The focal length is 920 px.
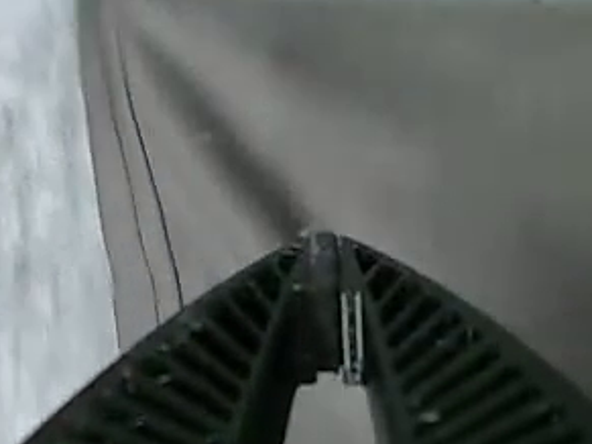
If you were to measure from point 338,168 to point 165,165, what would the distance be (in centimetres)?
4.1

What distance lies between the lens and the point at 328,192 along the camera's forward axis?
22.2 centimetres

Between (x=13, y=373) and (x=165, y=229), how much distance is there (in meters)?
0.057

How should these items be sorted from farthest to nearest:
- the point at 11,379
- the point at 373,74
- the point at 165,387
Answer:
the point at 11,379 > the point at 373,74 > the point at 165,387

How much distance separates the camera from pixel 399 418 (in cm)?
9.7

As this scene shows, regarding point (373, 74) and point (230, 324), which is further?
point (373, 74)

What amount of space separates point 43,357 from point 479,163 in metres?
0.119

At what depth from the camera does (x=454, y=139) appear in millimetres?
215

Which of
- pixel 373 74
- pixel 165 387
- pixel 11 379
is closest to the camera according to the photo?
pixel 165 387

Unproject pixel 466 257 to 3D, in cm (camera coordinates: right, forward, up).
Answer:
(4.2, 22.6, -0.9)

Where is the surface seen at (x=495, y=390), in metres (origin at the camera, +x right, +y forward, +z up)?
(0.021, 0.099, -0.018)

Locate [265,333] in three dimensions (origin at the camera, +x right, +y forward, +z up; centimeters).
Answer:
(-0.4, 11.4, -1.3)

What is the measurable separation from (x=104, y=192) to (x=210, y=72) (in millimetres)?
40

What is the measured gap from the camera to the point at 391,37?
0.206 metres

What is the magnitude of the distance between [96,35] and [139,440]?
135 mm

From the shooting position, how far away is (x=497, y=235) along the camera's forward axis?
0.734 feet

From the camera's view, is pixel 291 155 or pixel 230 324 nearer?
pixel 230 324

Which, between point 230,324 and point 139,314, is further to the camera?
point 139,314

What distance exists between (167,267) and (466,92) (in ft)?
0.278

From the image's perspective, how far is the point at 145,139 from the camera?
22.0cm

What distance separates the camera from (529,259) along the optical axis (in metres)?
0.226

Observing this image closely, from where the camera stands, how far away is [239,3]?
0.205 meters

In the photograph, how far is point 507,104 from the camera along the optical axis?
0.211 metres
